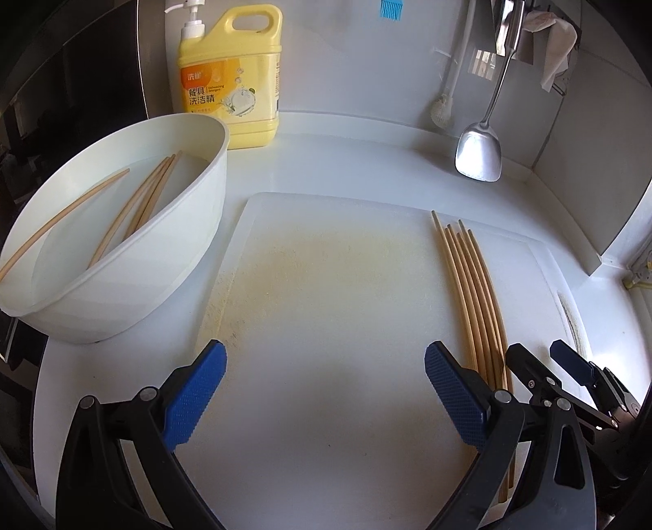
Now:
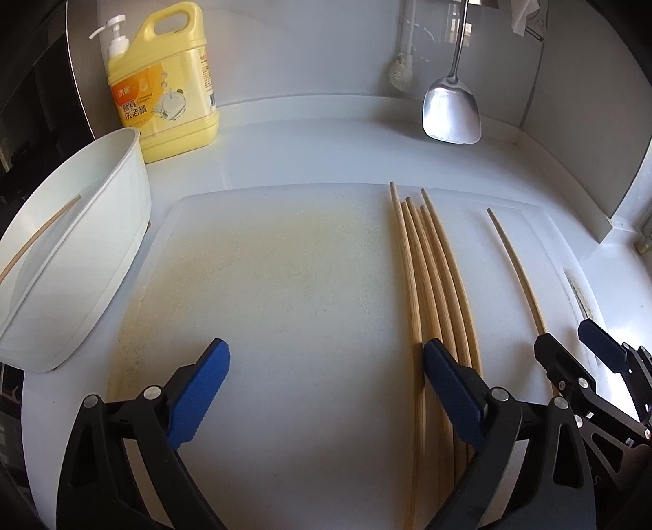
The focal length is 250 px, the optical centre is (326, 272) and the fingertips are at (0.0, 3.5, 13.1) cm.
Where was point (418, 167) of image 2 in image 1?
[448, 197]
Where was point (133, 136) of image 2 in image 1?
[220, 125]
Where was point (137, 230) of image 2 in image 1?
[219, 214]
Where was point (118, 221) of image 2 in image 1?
[214, 203]
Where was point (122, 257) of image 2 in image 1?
[206, 237]
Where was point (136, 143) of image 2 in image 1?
[226, 132]
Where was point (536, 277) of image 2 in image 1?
[534, 297]
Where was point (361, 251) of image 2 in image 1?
[411, 267]
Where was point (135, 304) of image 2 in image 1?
[225, 283]
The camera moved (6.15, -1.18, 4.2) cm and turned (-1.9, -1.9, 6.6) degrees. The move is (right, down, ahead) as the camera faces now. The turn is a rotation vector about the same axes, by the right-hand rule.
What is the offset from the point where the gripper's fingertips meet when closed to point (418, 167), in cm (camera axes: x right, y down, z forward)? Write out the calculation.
Match in image 1: (448, 197)
Lens distortion: too large to triangulate
Depth ≈ 24.0 cm
Right of the camera ≈ 9.9 cm
Down from the camera ≈ -11.3 cm
From the fingertips = (right, down, depth) − fingertips = (9.9, -11.3, 24.0) − (0.0, 3.5, 13.1) = (9.9, -14.8, 10.9) cm
Would the fingertips close on that exact spot? no
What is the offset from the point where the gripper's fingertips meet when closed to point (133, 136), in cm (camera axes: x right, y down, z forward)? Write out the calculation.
Match in image 1: (220, 125)
Lens distortion: too large to triangulate
Depth ≈ 16.4 cm
Right of the camera ≈ -19.1 cm
Down from the camera ≈ -13.4 cm
From the fingertips = (right, down, depth) − fingertips = (-19.1, -13.4, 16.4) − (0.0, 3.5, 13.1) = (-19.1, -16.9, 3.3) cm
Would the fingertips close on that exact spot? no
